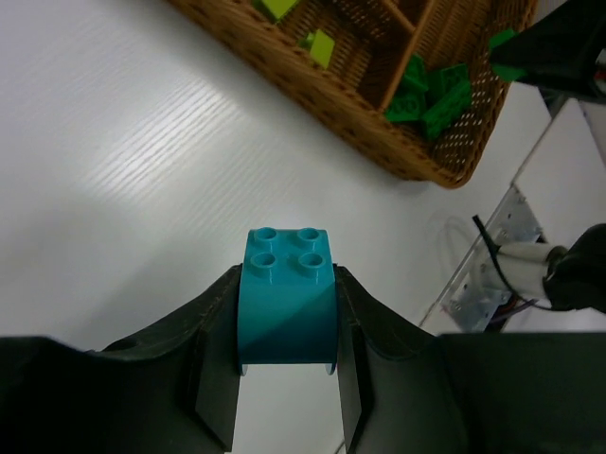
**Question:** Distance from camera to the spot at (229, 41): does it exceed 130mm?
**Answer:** Yes

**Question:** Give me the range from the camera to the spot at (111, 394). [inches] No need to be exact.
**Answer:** I'd say 2in.

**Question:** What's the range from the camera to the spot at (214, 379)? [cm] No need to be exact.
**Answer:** The camera is 9cm from the spot at (214, 379).

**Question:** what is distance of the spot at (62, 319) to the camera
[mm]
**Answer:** Its depth is about 258mm.

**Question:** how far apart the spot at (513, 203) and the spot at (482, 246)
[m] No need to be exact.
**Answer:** ~0.08m

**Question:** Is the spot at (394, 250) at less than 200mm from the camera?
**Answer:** No

